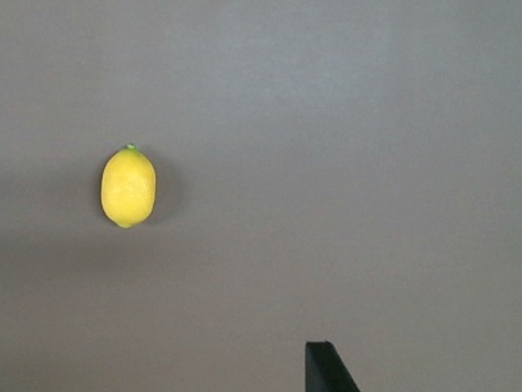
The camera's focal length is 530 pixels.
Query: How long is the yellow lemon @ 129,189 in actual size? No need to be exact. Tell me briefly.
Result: Estimated 4 in.
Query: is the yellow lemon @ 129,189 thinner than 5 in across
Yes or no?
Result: yes
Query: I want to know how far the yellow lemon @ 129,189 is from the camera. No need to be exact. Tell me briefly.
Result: About 23 in from the camera.
